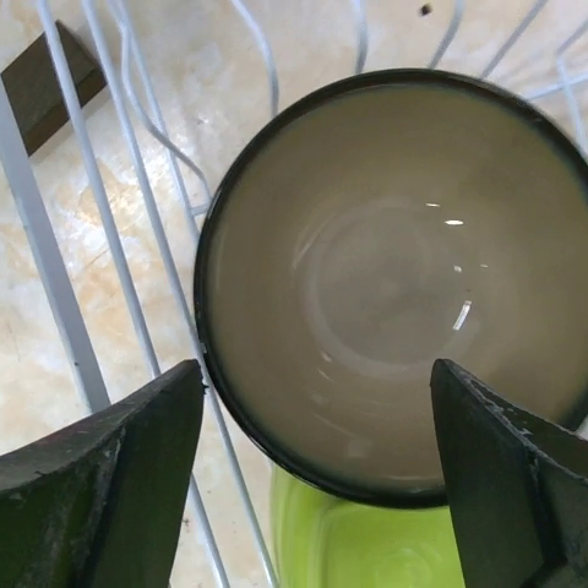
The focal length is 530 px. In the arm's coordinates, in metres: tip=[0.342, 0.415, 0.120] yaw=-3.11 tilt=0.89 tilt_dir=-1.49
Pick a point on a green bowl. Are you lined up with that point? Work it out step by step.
Green bowl: at (347, 544)
Where the gripper would land if lowered vertically: (334, 347)
Error right in the image: about 0.008 m
Error up in the image: about -0.061 m
Image right, in the arm's axes = (cos(yaw), sin(yaw)) = (cos(-3.11), sin(-3.11)) = (-1.000, -0.032)
Image up, in the arm's axes = (-sin(yaw), cos(yaw)) = (0.032, -1.000)
Move = error right * image right + error up * image up = 0.008 * (-1.000, -0.032) + (-0.061) * (0.032, -1.000) = (-0.010, 0.061) m
New position = tip + move = (0.342, 0.415) + (-0.010, 0.061) = (0.332, 0.476) m
Distance to move = sqrt((-0.010)^2 + 0.061^2) = 0.062 m
Lined up (within 0.02 m)? 0.062 >= 0.02, so no
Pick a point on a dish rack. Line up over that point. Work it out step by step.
Dish rack: at (559, 88)
Where the gripper would land if lowered vertically: (334, 347)
Error right in the image: about 0.101 m
Error up in the image: about 0.115 m
Image right, in the arm's axes = (cos(yaw), sin(yaw)) = (cos(-3.11), sin(-3.11)) = (-1.000, -0.032)
Image up, in the arm's axes = (-sin(yaw), cos(yaw)) = (0.032, -1.000)
Move = error right * image right + error up * image up = 0.101 * (-1.000, -0.032) + 0.115 * (0.032, -1.000) = (-0.097, -0.118) m
New position = tip + move = (0.342, 0.415) + (-0.097, -0.118) = (0.245, 0.297) m
Distance to move = sqrt((-0.097)^2 + (-0.118)^2) = 0.153 m
Already lined up (within 0.02 m)? 0.153 >= 0.02, so no
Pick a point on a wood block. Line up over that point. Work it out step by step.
Wood block: at (30, 74)
Where the gripper would land if lowered vertically: (334, 347)
Error right in the image: about -0.137 m
Error up in the image: about 0.123 m
Image right, in the arm's axes = (cos(yaw), sin(yaw)) = (cos(-3.11), sin(-3.11)) = (-1.000, -0.032)
Image up, in the arm's axes = (-sin(yaw), cos(yaw)) = (0.032, -1.000)
Move = error right * image right + error up * image up = -0.137 * (-1.000, -0.032) + 0.123 * (0.032, -1.000) = (0.141, -0.119) m
New position = tip + move = (0.342, 0.415) + (0.141, -0.119) = (0.483, 0.296) m
Distance to move = sqrt(0.141^2 + (-0.119)^2) = 0.185 m
Already lined up (within 0.02 m)? 0.185 >= 0.02, so no
